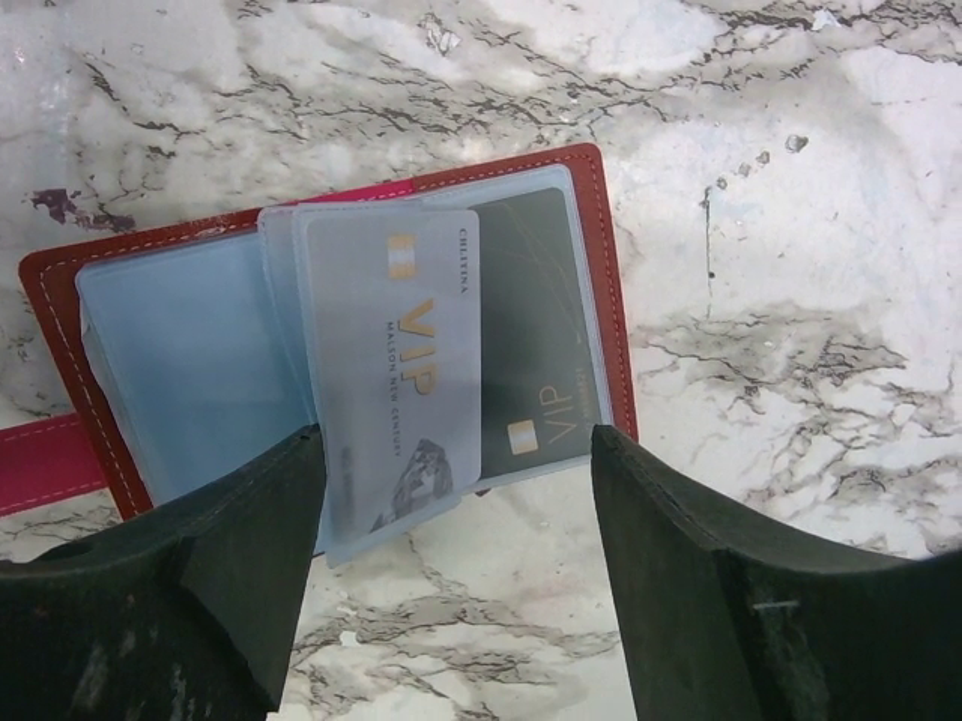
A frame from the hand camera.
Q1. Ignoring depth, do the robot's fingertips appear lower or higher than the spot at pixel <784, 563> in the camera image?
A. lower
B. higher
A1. B.

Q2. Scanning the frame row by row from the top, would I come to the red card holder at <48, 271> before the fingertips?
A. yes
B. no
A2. A.

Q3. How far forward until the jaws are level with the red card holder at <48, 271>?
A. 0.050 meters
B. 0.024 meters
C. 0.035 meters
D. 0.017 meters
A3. C.

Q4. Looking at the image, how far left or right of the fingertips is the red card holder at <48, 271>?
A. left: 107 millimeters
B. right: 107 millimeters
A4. A.

